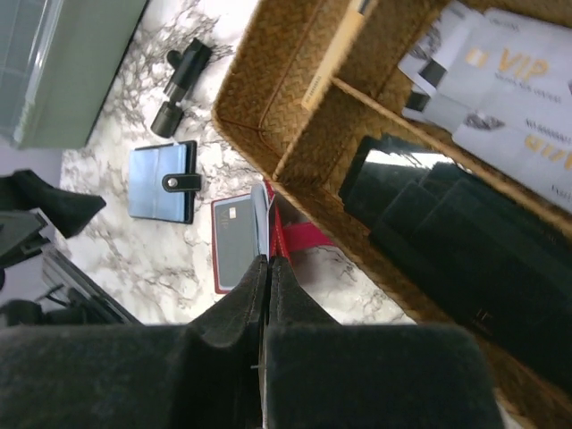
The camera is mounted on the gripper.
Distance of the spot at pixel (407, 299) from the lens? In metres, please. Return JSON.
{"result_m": 0.207}
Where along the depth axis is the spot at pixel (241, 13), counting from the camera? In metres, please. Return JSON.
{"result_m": 0.381}
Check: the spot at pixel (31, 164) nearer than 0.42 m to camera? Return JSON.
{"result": false}
